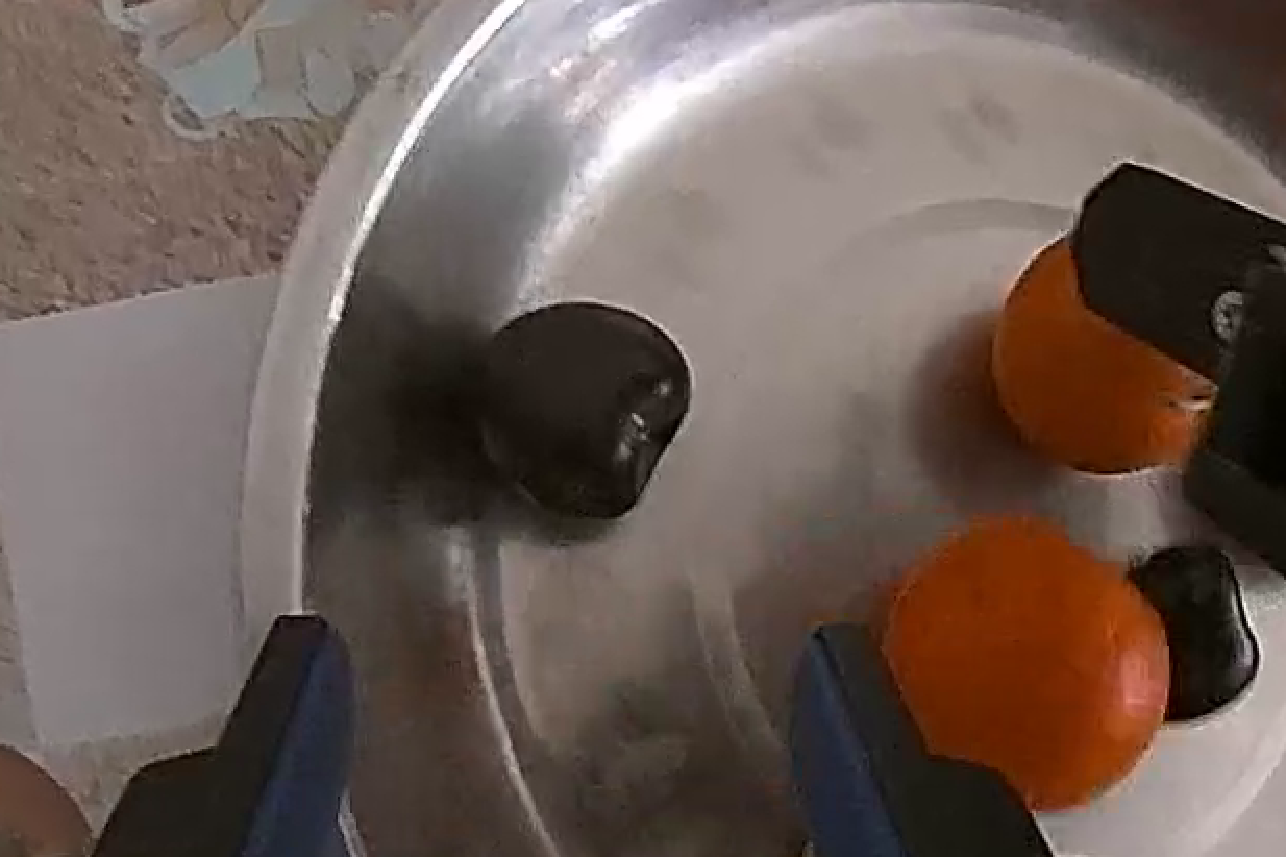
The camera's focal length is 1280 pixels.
the small dark round fruit located at (576, 384) span across (centimetres)	2.6
the orange located at (1028, 655) observed depth (centimetres)	14.2
camera depth of the small dark round fruit located at (576, 384) (centimetres)	16.4
